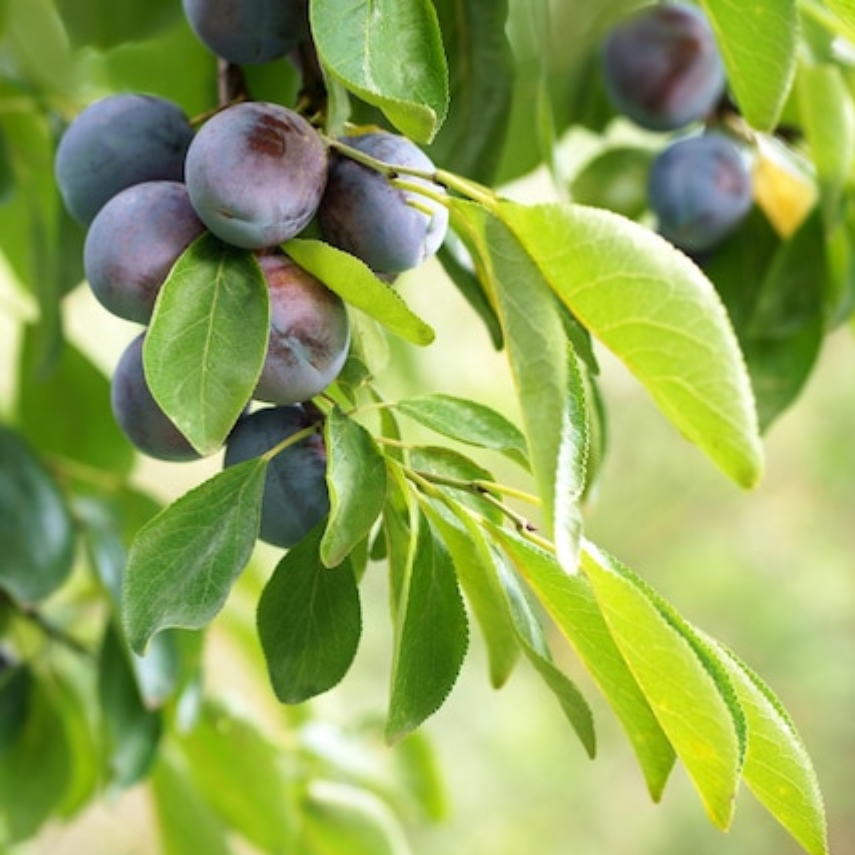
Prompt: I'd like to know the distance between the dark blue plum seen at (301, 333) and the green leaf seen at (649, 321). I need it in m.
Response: 0.083

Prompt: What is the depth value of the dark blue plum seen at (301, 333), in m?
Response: 0.569

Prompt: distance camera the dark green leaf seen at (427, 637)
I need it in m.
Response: 0.584

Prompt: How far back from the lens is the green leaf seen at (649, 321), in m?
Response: 0.537

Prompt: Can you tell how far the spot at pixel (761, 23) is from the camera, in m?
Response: 0.605

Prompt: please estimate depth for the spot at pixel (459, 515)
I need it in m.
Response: 0.593

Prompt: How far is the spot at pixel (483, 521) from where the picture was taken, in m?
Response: 0.594

